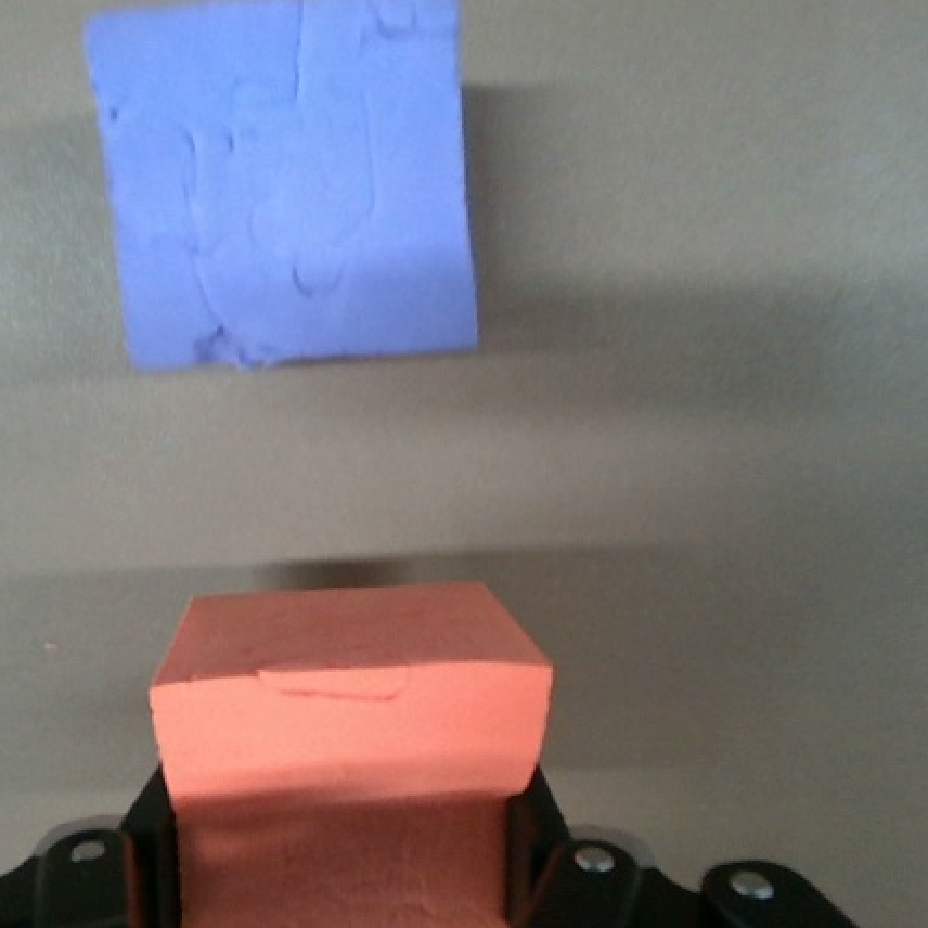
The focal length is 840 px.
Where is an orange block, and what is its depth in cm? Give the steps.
Position in the image: (350, 733)
Edges: (170, 793), (517, 793)
Size in the image = 517 − 170 = 347 px
True size ≈ 5.5 cm
Distance = focal length × true size / size in the image = 840 × 5.5 / 347 = 13.3 cm
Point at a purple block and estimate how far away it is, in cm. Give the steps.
Position in the image: (282, 131)
Edges: (110, 195), (463, 164)
Size in the image = √((463 − 110)² + (195 − 164)²) = 354 px
True size ≈ 5.9 cm
Distance = focal length × true size / size in the image = 840 × 5.9 / 354 = 14.0 cm
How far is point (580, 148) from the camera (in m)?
0.194
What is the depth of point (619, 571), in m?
0.215
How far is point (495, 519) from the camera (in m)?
0.213
